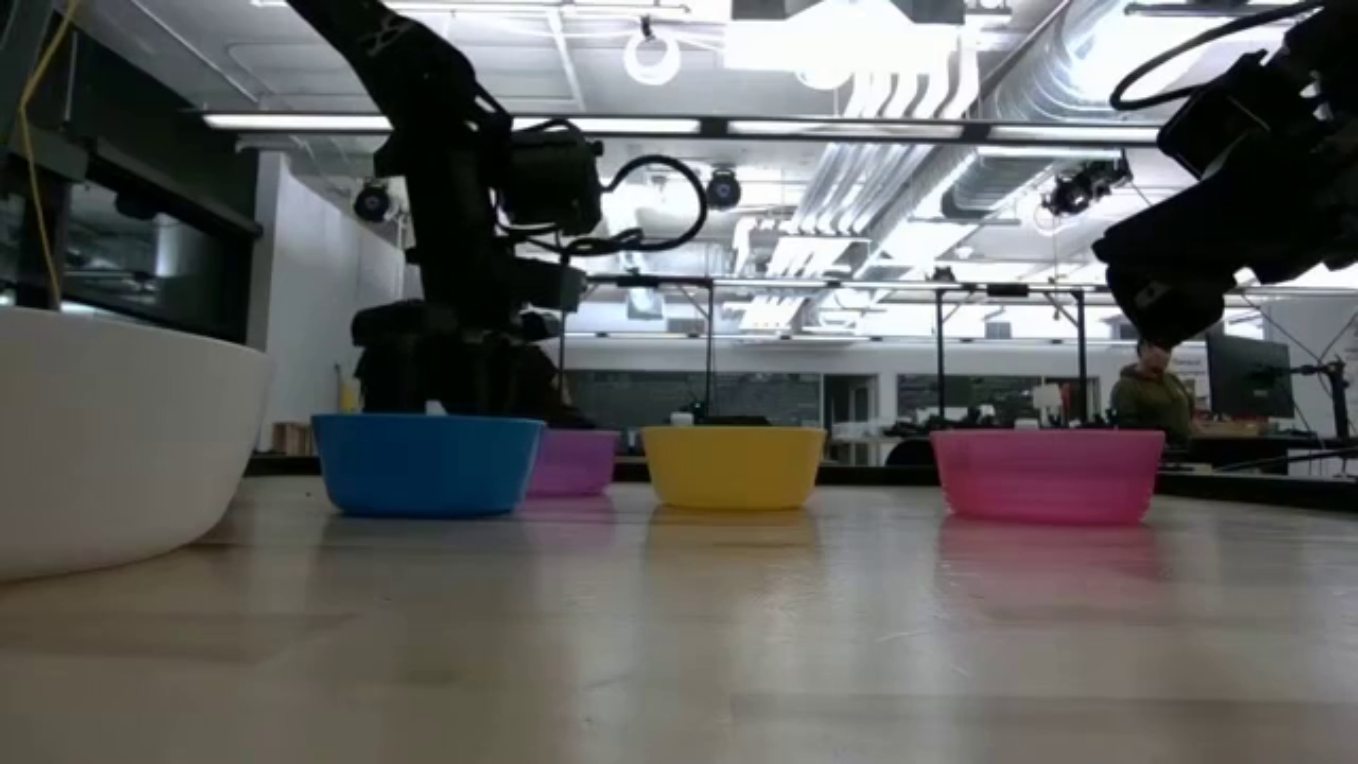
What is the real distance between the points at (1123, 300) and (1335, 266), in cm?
9.8
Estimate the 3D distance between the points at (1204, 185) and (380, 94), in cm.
49.7
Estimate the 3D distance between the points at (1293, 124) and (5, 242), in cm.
71.4
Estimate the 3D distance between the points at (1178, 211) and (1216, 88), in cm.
8.3
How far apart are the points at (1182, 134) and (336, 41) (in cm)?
53.7
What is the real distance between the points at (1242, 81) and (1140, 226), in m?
0.104
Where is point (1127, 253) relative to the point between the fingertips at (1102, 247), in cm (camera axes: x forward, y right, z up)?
-0.6, 0.9, -0.4
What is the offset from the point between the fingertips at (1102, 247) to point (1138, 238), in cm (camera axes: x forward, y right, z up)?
-1.0, 1.1, 0.2
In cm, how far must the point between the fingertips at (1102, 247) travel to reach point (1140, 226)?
1.8
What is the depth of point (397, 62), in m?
0.459
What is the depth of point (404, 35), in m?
0.463
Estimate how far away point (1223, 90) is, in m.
0.359
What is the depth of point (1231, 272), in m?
0.354
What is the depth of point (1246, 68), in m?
0.356
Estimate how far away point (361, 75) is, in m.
0.487
